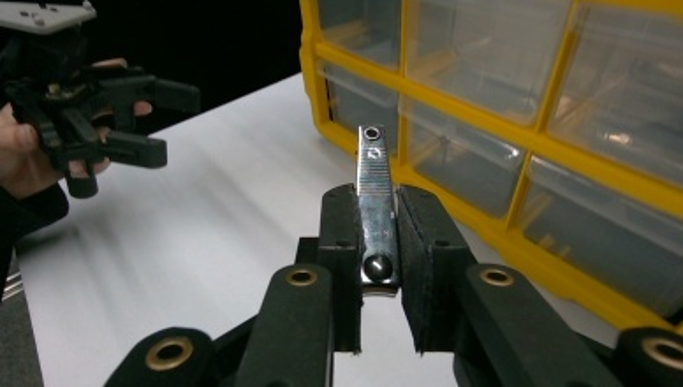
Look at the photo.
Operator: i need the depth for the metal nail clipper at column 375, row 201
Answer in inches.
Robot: 4.4 inches
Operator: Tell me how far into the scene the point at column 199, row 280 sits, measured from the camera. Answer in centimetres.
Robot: 33.1 centimetres
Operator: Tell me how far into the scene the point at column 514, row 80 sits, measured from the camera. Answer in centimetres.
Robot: 24.7 centimetres
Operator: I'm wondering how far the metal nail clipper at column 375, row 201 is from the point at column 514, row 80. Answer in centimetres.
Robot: 18.7 centimetres
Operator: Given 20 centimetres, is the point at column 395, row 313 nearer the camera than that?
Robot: No
